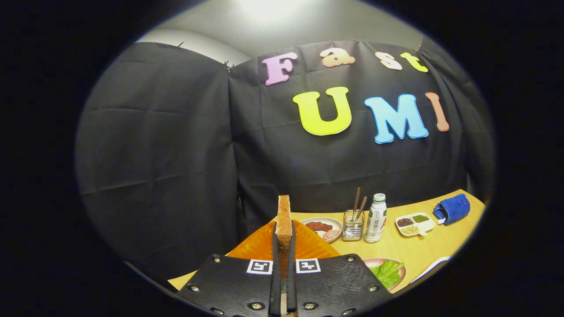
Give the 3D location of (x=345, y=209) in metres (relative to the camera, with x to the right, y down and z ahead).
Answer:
(0.322, 0.283, 0.701)

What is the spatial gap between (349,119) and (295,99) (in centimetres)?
33.5

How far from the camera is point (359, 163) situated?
674mm

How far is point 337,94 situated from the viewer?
0.684m

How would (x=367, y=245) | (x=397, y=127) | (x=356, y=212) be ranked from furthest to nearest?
1. (x=397, y=127)
2. (x=356, y=212)
3. (x=367, y=245)

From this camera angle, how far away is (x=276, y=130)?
0.804 m

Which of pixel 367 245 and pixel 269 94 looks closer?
pixel 367 245

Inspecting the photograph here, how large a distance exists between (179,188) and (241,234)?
555 millimetres

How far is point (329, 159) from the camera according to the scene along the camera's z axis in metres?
0.721

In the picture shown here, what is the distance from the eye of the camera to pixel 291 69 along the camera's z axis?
0.763 m

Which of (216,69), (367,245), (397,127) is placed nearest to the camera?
(367,245)

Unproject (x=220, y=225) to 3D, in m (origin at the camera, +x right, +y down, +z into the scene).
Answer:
(-0.384, 0.413, 0.713)

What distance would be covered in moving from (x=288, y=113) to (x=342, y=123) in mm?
309

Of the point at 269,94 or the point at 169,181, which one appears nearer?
the point at 169,181

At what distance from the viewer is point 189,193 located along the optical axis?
591 mm

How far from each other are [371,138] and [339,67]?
558 millimetres

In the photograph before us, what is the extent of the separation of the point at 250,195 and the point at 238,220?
0.219 m

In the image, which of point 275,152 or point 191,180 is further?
point 275,152

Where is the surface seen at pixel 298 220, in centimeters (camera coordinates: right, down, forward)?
(6.4, 31.7, 66.1)

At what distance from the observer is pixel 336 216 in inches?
25.71

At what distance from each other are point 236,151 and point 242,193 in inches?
12.73

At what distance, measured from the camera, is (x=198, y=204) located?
626 millimetres

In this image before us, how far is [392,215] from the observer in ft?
1.636
